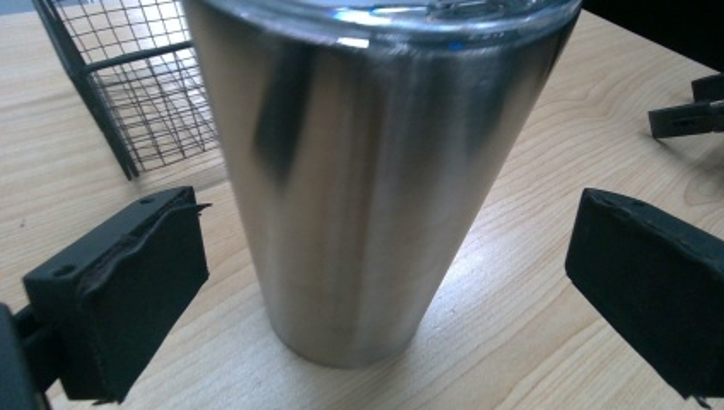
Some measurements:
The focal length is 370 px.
The point at (17,240) appears at a camera distance of 216 mm.
In this image, the depth of the point at (200,91) is roughly 314 mm.
The actual distance between the point at (200,91) and the point at (385,188) is close to 286 mm.
Between the point at (161,171) and the point at (407,146), the one closer to the camera is the point at (407,146).
Between the point at (57,226) and the point at (407,146), the distance is 246 mm.
